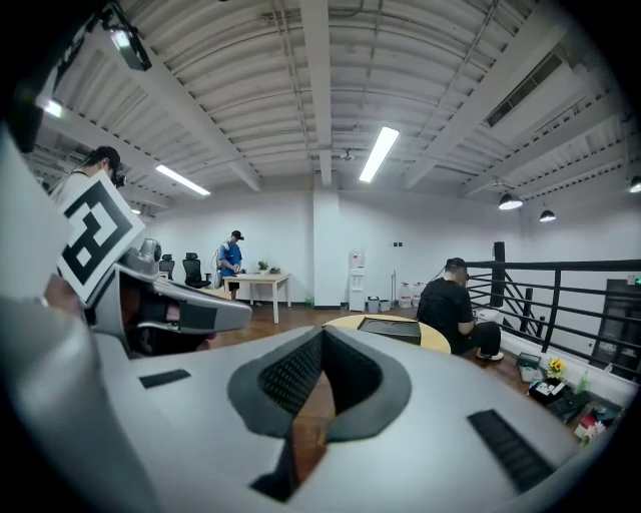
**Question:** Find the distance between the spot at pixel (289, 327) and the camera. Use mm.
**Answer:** Its depth is about 2358 millimetres.

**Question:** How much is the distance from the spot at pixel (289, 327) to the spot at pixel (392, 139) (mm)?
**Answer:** ~3069 millimetres

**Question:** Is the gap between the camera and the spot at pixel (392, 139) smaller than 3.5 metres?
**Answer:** Yes.

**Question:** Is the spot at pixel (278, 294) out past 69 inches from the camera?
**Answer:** Yes.

